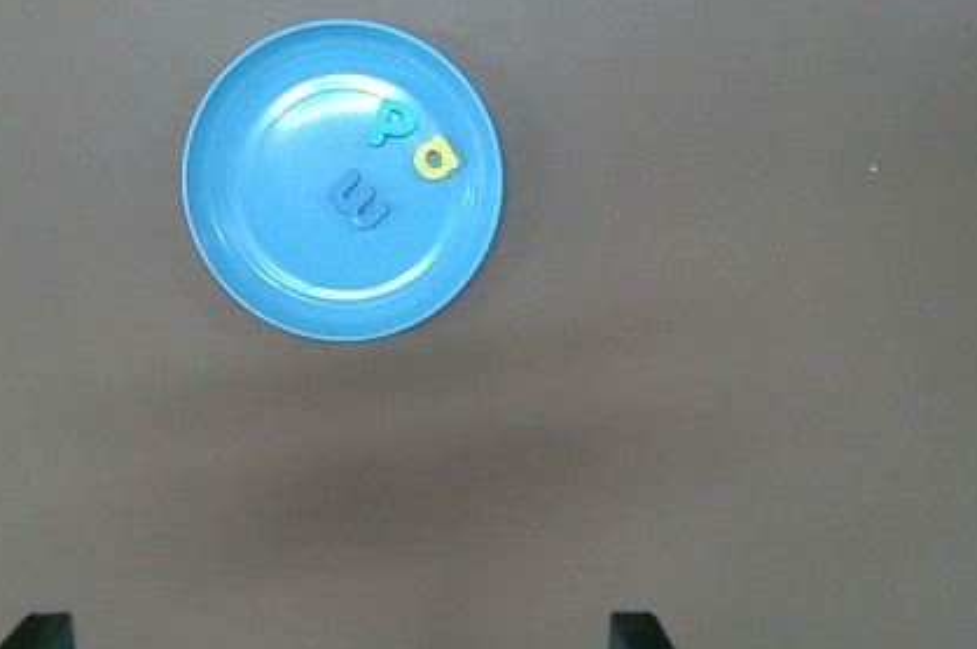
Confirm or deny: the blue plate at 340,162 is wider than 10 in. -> No.
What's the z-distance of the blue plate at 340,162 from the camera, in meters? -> Around 0.574 m.
